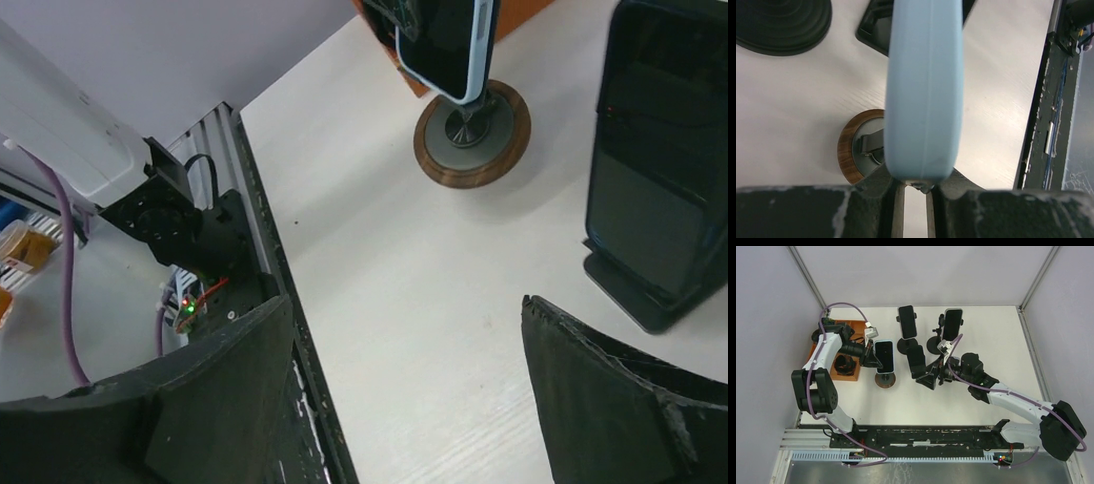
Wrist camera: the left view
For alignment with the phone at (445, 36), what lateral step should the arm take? From here, 21 mm right.
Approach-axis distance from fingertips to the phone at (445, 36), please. 184 mm along the approach axis.
